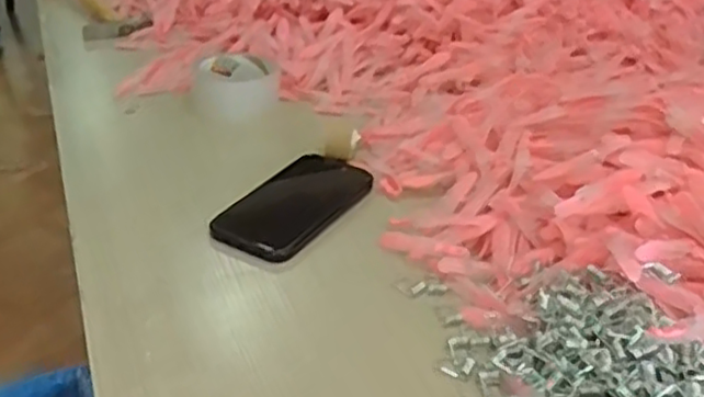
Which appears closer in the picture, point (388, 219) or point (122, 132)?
point (388, 219)

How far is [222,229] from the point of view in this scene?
1.902ft

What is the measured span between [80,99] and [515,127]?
0.46m

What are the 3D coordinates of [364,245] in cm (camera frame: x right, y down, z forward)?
(1.0, 3.7, 59.1)

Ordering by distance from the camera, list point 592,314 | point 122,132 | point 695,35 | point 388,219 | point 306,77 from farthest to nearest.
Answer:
point 695,35, point 306,77, point 122,132, point 388,219, point 592,314

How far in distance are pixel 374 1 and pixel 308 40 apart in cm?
11.3

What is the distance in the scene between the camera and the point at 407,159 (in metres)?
0.70

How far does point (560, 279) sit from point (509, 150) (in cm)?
16.9

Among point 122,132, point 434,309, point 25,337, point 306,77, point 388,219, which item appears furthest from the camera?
point 25,337

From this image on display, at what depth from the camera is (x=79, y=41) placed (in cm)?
92.4

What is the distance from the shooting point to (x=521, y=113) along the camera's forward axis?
2.266 feet

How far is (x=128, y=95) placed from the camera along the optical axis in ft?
2.67

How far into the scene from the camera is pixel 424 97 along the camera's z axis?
0.84m

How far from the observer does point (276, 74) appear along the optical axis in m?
0.80

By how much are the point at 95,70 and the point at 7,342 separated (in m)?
0.90

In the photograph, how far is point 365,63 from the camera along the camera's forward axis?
0.90 metres

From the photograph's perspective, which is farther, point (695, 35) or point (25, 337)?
point (25, 337)

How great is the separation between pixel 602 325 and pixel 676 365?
0.05 m

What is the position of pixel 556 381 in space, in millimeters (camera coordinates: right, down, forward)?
(125, 111, 455)

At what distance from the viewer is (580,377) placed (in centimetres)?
44.8

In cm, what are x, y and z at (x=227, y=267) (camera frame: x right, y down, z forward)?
(-9.3, 5.1, 55.8)

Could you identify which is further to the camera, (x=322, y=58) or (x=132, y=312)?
(x=322, y=58)

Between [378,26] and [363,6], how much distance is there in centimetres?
3.9
